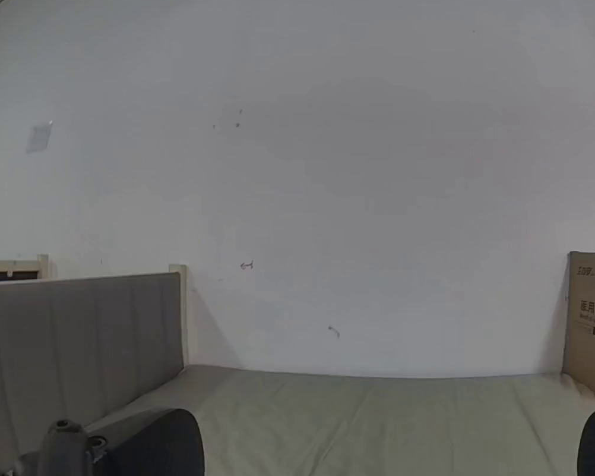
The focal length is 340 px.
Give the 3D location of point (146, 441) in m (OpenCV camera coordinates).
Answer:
(-0.038, 0.045, 0.066)

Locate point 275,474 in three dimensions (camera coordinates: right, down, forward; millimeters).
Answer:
(-71, 457, 565)

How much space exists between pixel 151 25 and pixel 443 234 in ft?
5.74

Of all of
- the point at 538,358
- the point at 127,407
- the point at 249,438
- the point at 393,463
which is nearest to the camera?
the point at 393,463

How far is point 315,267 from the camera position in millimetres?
1218

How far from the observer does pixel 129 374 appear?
89.0 cm

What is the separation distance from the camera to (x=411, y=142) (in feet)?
3.86

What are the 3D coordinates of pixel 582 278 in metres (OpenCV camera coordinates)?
(1.032, 0.143, 0.920)

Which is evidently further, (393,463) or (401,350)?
(401,350)

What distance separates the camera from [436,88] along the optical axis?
1.17 m

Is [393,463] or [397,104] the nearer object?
[393,463]

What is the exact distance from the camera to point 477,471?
1.627 ft

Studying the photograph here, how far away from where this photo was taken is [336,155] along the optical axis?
1.23 meters

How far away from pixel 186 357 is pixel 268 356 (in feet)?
1.12

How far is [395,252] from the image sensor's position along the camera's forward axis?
1.16 meters

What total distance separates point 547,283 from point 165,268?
152.2 cm

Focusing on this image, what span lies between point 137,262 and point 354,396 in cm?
102.3

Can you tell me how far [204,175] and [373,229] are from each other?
0.70 metres

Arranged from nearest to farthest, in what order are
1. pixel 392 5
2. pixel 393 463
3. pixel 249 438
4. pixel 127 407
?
1. pixel 393 463
2. pixel 249 438
3. pixel 127 407
4. pixel 392 5

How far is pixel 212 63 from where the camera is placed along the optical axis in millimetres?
1374

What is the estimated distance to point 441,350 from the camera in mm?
1102

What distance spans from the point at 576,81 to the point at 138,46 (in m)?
2.12

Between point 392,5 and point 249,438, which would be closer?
point 249,438
